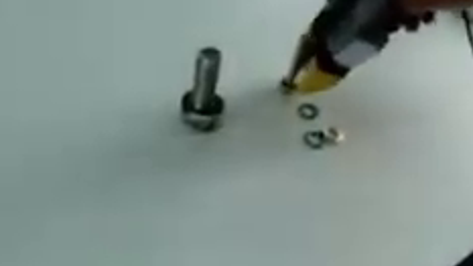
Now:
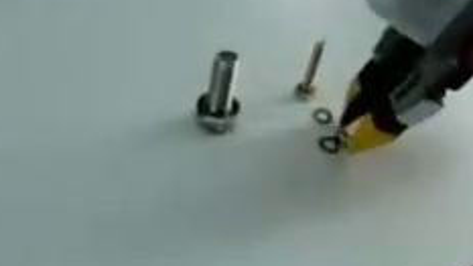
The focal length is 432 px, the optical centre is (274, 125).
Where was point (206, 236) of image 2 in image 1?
[193, 232]
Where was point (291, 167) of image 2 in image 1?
[277, 162]
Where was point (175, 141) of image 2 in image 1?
[161, 137]
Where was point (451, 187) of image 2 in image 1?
[438, 180]
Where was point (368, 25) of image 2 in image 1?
hidden
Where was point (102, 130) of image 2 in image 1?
[88, 129]
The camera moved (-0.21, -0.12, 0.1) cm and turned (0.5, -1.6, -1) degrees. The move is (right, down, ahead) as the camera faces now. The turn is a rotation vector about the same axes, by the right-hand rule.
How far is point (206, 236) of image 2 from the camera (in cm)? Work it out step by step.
Same point in image 1: (193, 232)
Lens distortion: small
With the camera's turn undone = (193, 232) rotated by (-0.5, 1.6, 1) degrees = (203, 234)
Parallax in x = 203 − 206 = -3 px, too small to triangulate
Estimated depth ≈ 28.6 cm
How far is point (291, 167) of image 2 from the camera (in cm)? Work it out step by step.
Same point in image 1: (277, 162)
Lens distortion: small
With the camera's turn undone = (277, 162) rotated by (-0.5, 1.6, 1) degrees = (288, 166)
Parallax in x = 288 − 291 = -3 px, too small to triangulate
Estimated depth ≈ 34.4 cm
